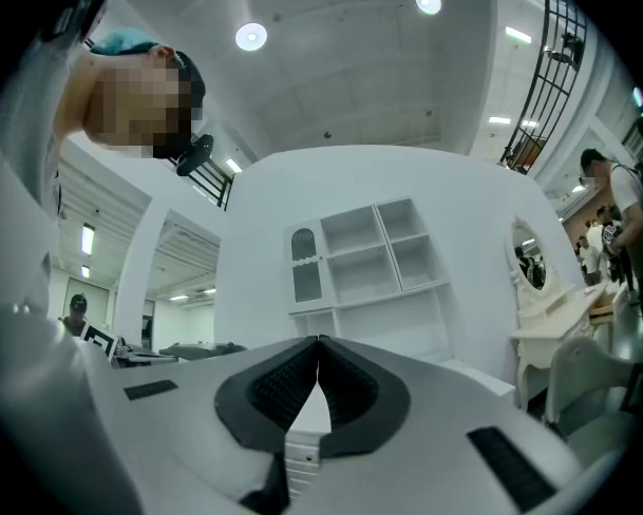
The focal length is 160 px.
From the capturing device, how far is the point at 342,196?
1411 mm

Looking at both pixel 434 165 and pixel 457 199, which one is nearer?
pixel 457 199

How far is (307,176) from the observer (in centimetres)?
164.3

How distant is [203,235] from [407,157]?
7.988ft

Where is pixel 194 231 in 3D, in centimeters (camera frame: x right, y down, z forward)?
(-145.8, -29.4, 153.8)

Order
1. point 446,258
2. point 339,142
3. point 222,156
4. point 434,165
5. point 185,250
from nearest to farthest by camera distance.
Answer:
point 446,258 → point 434,165 → point 185,250 → point 222,156 → point 339,142

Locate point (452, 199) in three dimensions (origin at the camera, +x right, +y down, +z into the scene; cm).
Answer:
(111.8, -48.8, 108.8)

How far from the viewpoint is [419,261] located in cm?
103.4

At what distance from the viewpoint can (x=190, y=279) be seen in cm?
265.9

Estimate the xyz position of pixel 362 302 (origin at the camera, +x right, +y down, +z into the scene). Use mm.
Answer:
(231, 252, 862)

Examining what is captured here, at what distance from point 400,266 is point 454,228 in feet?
1.818

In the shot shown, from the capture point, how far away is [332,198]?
56.54 inches

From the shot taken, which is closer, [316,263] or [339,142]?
[316,263]

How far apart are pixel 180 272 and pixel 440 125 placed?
7302mm

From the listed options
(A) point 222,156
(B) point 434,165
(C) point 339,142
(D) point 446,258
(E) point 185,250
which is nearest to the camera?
(D) point 446,258

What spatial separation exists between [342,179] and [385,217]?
2.138 ft

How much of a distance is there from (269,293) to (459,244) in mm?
1569

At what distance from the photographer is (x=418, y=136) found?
3.480 m

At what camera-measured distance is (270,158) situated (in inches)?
80.20

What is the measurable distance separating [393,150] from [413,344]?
184.4cm

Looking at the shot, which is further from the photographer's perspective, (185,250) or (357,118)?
(357,118)

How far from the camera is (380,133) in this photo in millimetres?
3514

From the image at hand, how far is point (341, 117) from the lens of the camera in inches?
125.84
